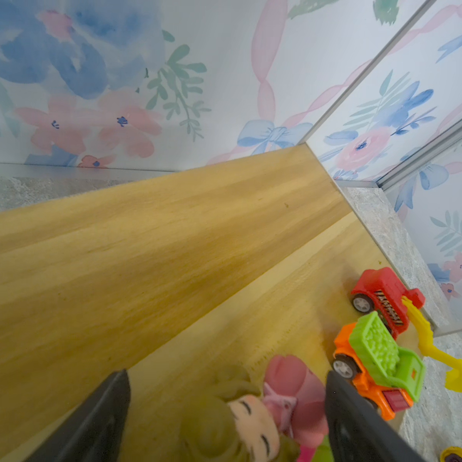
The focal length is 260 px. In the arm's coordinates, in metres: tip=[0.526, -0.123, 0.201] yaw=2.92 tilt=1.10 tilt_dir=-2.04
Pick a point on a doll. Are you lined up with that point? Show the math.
Doll: pixel (229, 430)
Where the gripper would land if lowered straight down: (197, 391)
Offset right in the image ≈ 0.003 m
Offset up in the image ≈ -0.013 m
Image right, in the arm's axes = (cos(yaw), sin(yaw)) = (cos(2.92), sin(2.92)) = (-0.976, 0.220)
Image up, in the arm's axes = (-sin(yaw), cos(yaw)) = (-0.220, -0.976)
Move = offset right × image right + offset up × image up = 0.003 × (-0.976, 0.220) + (-0.013) × (-0.220, -0.976) = (0.000, 0.013) m
Target = tip + move = (0.526, -0.123) + (0.000, 0.013) = (0.526, -0.110) m
Length of the move = √(0.000² + 0.013²) = 0.013 m
Lined up (within 0.02 m)? 0.013 < 0.02, so yes
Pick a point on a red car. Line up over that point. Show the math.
Red car: pixel (378, 292)
Where the gripper would land if lowered straight down: (197, 391)
Offset right in the image ≈ 0.122 m
Offset up in the image ≈ 0.056 m
Image right, in the arm's axes = (cos(yaw), sin(yaw)) = (cos(2.92), sin(2.92)) = (-0.976, 0.220)
Image up, in the arm's axes = (-sin(yaw), cos(yaw)) = (-0.220, -0.976)
Move = offset right × image right + offset up × image up = 0.122 × (-0.976, 0.220) + 0.056 × (-0.220, -0.976) = (-0.131, -0.028) m
Target = tip + move = (0.526, -0.123) + (-0.131, -0.028) = (0.395, -0.151) m
Length of the move = √((-0.131)² + (-0.028)²) = 0.134 m
Lined up already (within 0.02 m)? 0.134 ≥ 0.02, so no
